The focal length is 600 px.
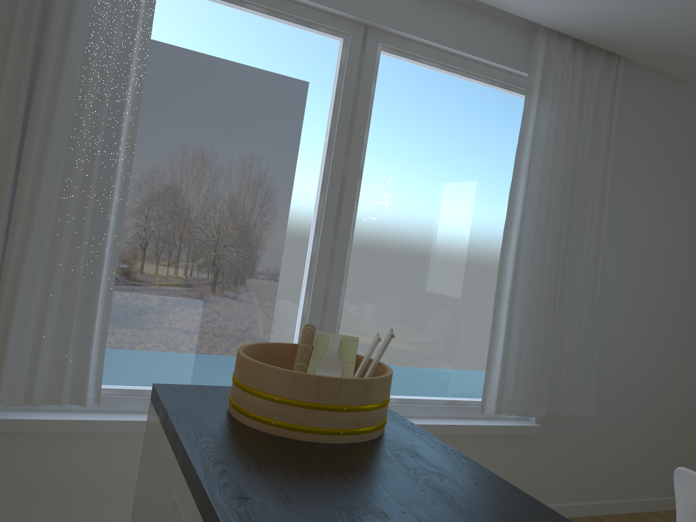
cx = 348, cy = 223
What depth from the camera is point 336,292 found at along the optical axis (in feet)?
9.60

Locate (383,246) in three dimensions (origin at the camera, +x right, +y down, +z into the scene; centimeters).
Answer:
(18, 12, 307)

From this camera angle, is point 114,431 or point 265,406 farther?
point 114,431

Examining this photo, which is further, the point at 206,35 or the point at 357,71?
the point at 357,71

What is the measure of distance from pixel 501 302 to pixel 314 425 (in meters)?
2.16

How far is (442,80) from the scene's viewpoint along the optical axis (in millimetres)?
3196

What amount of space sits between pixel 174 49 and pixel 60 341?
1292mm

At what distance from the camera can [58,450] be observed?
2.37 m

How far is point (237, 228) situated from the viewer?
275 cm

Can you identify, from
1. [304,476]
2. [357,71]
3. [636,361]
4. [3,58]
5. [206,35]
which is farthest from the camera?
[636,361]

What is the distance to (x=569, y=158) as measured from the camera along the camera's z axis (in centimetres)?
336

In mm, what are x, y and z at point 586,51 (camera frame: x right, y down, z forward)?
(1376, -989, 3465)

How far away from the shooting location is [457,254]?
3264 mm

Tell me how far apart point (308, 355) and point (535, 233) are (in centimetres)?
206

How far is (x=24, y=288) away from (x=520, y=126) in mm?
2506

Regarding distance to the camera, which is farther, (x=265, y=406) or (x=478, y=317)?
(x=478, y=317)

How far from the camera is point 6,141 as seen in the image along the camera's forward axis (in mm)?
2208

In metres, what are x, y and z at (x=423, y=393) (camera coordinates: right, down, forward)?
(0.40, 0.91, 3.19)

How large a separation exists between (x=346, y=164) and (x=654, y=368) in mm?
2440

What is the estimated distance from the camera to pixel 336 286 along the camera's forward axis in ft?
9.60

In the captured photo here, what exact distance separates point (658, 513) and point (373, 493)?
364 cm

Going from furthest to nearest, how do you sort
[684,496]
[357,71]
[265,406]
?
[357,71], [684,496], [265,406]

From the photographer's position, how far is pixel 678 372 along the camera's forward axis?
12.8 ft
